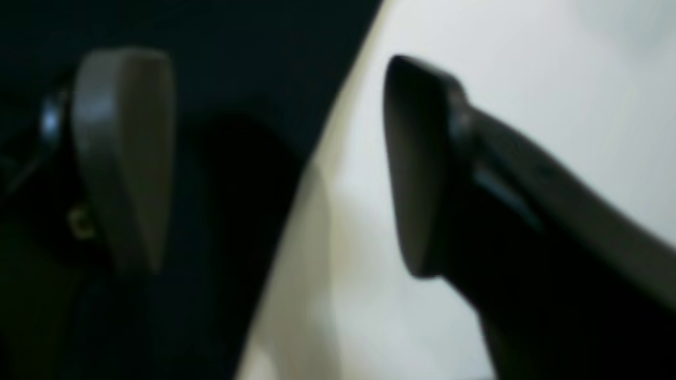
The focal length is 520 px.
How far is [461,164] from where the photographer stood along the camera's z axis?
0.083m

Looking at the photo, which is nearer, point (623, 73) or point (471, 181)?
point (471, 181)

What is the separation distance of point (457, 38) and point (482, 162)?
86 mm

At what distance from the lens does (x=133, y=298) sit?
0.450 ft

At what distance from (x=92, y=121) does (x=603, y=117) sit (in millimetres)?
156

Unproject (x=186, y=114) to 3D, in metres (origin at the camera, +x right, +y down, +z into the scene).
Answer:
(-0.041, -0.020, 0.136)

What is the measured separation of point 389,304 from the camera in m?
0.159

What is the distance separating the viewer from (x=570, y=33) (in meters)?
0.167

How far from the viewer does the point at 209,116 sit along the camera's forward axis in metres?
0.138

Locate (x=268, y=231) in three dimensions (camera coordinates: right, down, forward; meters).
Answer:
(-0.020, 0.011, 0.146)

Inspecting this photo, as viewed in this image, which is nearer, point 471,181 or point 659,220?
point 471,181

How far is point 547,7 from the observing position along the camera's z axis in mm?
164

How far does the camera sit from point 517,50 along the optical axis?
0.163 meters

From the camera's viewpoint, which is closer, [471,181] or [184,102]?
[471,181]

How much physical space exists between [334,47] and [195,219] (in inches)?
2.43

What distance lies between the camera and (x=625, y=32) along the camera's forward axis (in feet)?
0.566

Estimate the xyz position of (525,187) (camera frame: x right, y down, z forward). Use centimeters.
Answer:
(2.5, -0.1, 7.5)

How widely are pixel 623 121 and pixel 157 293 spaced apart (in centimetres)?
15.1

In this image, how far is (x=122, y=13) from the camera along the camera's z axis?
12.9 centimetres
